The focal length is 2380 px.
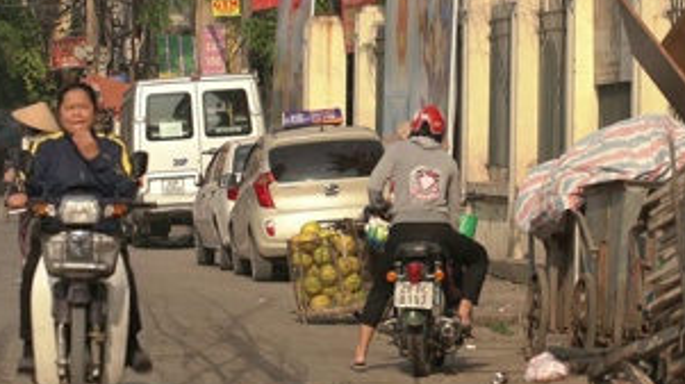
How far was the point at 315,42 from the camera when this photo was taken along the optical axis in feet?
136

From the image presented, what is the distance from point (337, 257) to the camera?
1987 centimetres

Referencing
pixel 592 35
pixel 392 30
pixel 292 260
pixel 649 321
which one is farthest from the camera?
pixel 392 30

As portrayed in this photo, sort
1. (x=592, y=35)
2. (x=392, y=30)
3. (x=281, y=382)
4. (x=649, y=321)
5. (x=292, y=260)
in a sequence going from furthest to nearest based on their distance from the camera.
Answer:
(x=392, y=30)
(x=592, y=35)
(x=292, y=260)
(x=281, y=382)
(x=649, y=321)

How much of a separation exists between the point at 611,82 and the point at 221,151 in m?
8.01

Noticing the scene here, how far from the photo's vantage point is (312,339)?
60.2ft

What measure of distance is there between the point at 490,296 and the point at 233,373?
26.8ft

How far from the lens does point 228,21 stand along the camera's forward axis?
176 ft

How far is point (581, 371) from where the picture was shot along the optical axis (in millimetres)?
14910

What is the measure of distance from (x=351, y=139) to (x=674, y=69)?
1485cm

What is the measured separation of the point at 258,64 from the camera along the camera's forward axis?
5217 centimetres

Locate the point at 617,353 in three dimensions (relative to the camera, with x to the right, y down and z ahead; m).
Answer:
(1.36, 0.80, 11.73)

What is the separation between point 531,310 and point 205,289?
892 centimetres

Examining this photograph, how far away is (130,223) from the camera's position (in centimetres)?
1290

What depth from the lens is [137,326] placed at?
42.0 ft

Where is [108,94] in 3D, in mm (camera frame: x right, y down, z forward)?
(-5680, -2373, 57911)

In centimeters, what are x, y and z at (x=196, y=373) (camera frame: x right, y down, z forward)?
(-93, 117, 1533)

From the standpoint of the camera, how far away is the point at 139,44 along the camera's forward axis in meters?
75.0

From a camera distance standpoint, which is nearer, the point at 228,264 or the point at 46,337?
the point at 46,337

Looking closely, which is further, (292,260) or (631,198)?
(292,260)

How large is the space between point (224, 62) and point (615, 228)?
112 feet

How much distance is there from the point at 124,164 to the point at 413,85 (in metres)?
18.9

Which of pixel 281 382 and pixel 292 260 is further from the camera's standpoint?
pixel 292 260
